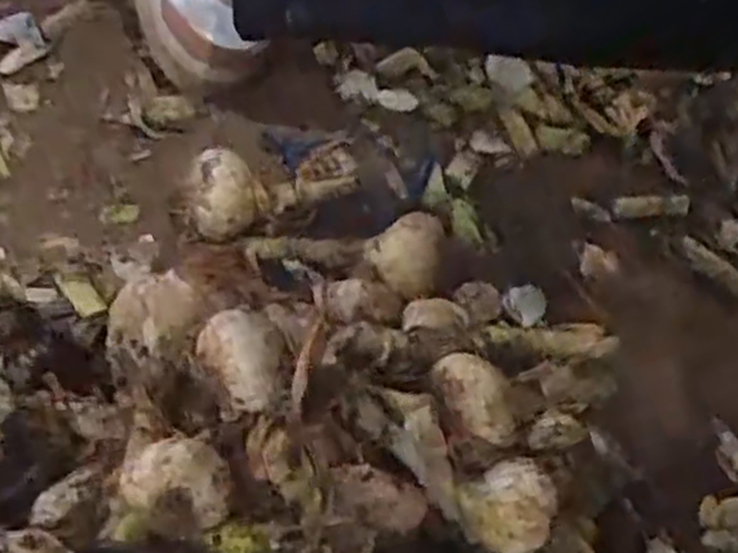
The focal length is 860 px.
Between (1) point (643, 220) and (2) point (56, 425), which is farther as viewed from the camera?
(1) point (643, 220)

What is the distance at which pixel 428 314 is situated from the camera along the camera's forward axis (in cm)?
49.3

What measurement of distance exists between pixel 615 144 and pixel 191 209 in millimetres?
318

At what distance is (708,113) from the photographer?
2.160 ft

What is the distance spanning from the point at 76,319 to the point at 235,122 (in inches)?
8.10

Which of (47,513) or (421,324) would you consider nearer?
(47,513)

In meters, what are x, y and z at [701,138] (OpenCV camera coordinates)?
(0.245, -0.102, 0.648)

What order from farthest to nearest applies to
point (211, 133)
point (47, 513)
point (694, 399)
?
point (211, 133), point (694, 399), point (47, 513)

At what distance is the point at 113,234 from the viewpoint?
570 millimetres

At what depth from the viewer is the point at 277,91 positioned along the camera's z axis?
65.0cm

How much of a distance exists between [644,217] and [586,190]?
0.146 ft

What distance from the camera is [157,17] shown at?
61.5 centimetres

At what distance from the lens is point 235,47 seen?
2.036 ft

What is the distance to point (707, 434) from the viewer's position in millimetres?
534

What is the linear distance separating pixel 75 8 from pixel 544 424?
48.0cm

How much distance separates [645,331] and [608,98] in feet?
0.642

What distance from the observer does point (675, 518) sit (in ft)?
1.623

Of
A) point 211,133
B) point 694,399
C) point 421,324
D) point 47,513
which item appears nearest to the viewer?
point 47,513

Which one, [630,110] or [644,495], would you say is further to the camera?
[630,110]

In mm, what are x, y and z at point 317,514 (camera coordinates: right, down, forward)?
(-23, 105, 377)

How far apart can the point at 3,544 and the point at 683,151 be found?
524 mm

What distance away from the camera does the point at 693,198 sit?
2.065 feet

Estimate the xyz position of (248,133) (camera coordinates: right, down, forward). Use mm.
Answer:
(-89, -106, 630)
